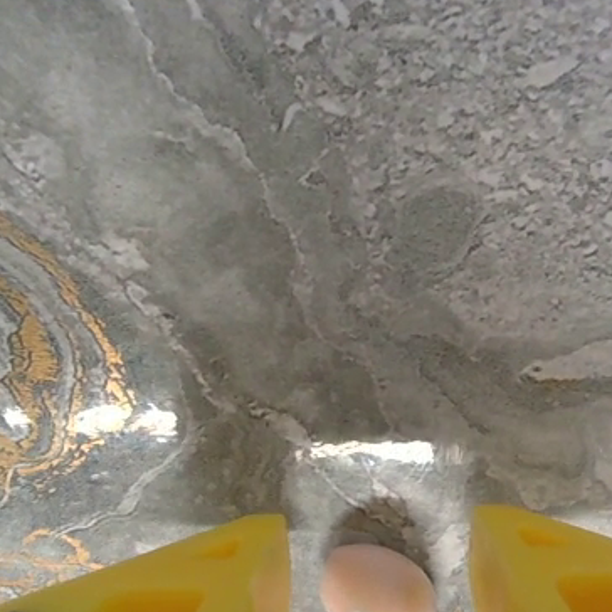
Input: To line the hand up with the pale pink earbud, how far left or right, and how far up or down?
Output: left: 0.0 in / down: 0.4 in
